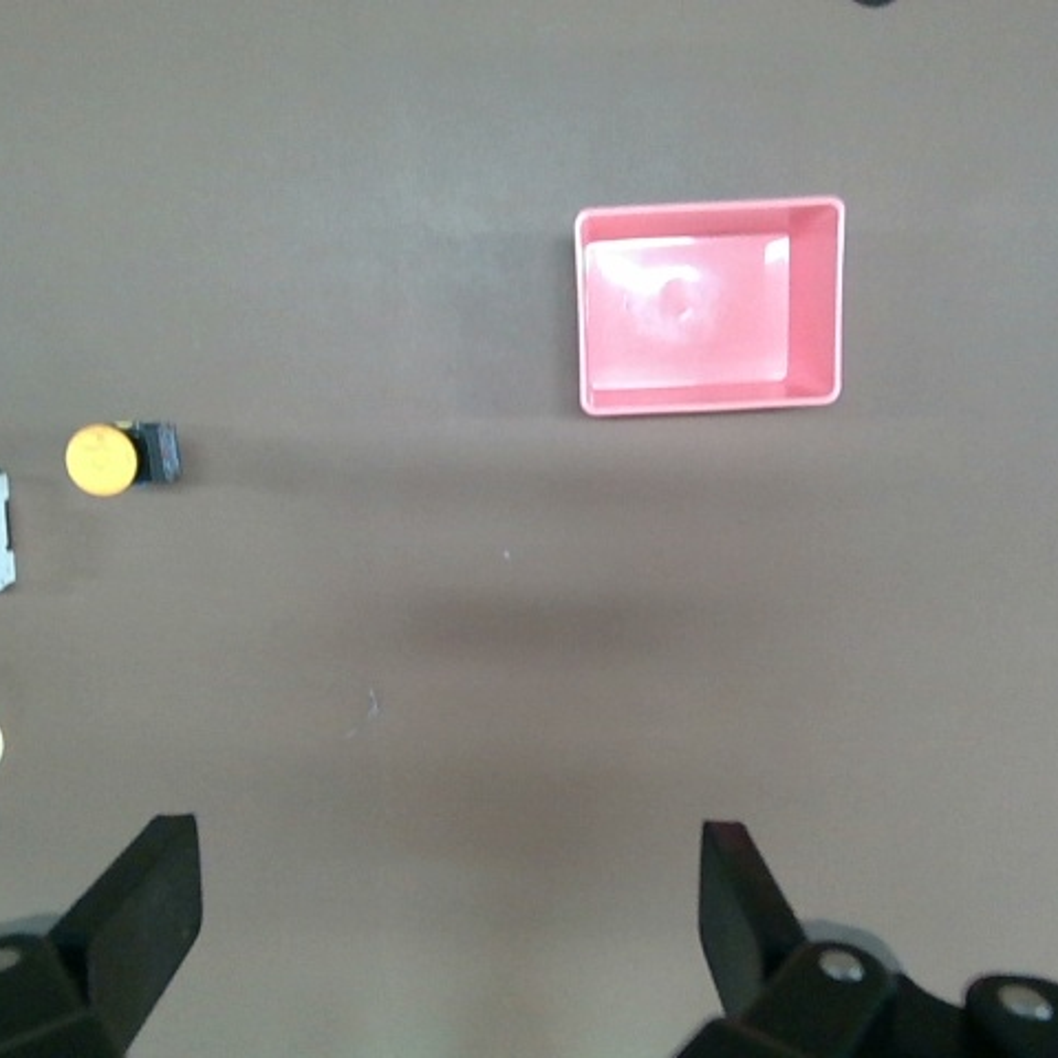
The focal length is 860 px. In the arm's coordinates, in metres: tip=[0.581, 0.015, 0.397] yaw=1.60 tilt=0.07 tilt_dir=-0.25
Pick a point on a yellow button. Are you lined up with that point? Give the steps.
Yellow button: pixel (100, 457)
Where the gripper would land: (504, 509)
Gap right in the image ≈ -0.225 m
Gap up in the image ≈ 0.045 m
Image right, in the arm's axes = (cos(yaw), sin(yaw)) = (cos(1.60), sin(1.60)) = (-0.029, 1.000)
Image up, in the arm's axes = (-sin(yaw), cos(yaw)) = (-1.000, -0.029)
Move = gap right × image right + gap up × image up = -0.225 × (-0.029, 1.000) + 0.045 × (-1.000, -0.029) = (-0.038, -0.226) m
Goal = tip + move = (0.581, 0.015) + (-0.038, -0.226) = (0.543, -0.211) m
Distance to move = √((-0.038)² + (-0.226)²) = 0.229 m
Lined up (within 0.02 m)? 0.229 ≥ 0.02, so no
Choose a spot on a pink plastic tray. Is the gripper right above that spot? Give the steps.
Pink plastic tray: pixel (708, 298)
Where the gripper would land: (504, 509)
Gap right in the image ≈ 0.128 m
Gap up in the image ≈ 0.130 m
Image right, in the arm's axes = (cos(yaw), sin(yaw)) = (cos(1.60), sin(1.60)) = (-0.029, 1.000)
Image up, in the arm's axes = (-sin(yaw), cos(yaw)) = (-1.000, -0.029)
Move = gap right × image right + gap up × image up = 0.128 × (-0.029, 1.000) + 0.130 × (-1.000, -0.029) = (-0.134, 0.124) m
Goal = tip + move = (0.581, 0.015) + (-0.134, 0.124) = (0.447, 0.139) m
Distance to move = √((-0.134)² + 0.124²) = 0.183 m
Lined up (within 0.02 m)? 0.183 ≥ 0.02, so no
